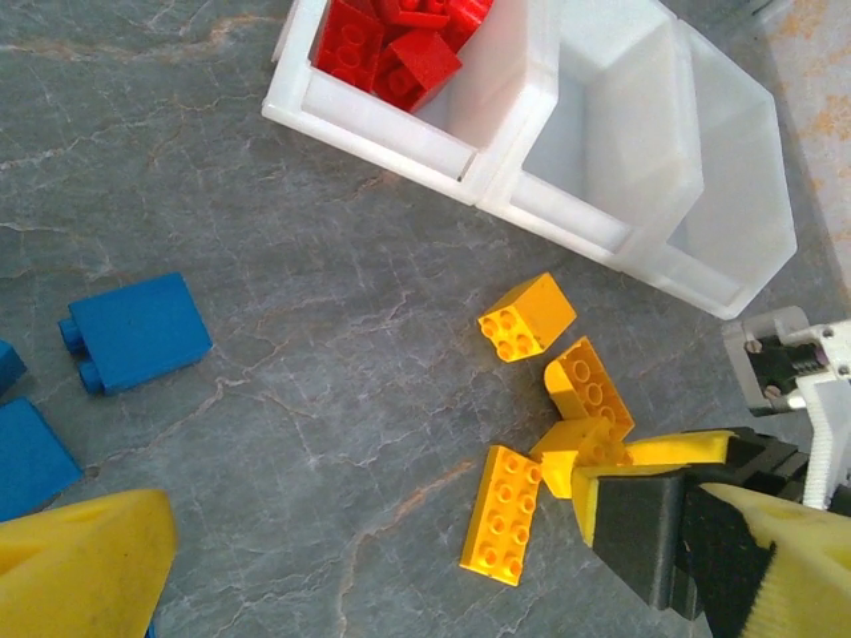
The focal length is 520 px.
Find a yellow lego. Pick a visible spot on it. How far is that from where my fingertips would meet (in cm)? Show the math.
Where the fingertips would meet: at (425, 513), depth ~ 9.4 cm
Yellow lego: at (527, 319), depth ~ 28.3 cm
Ahead = object depth - fingertip depth = 28.3 - 9.4 = 18.9 cm
Right of the fingertips ~ 5.7 cm
Down from the fingertips ~ -3.5 cm
Straight-line distance = sqrt(ahead**2 + right**2 + down**2) = sqrt(18.9**2 + 5.7**2 + (-3.5)**2) = 20.0 cm
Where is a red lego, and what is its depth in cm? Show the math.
Pixel: (418, 63)
Edges: (389, 45), (436, 92)
Size in pixels = sqrt((436 - 389)**2 + (92 - 45)**2) = 66 px
True size ~ 3.5 cm
Depth = focal length * true size / size in pixels = 520 * 3.5 / 66 = 27.6 cm
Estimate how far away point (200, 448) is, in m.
0.21
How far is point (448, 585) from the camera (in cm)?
25.5
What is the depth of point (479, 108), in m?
0.29
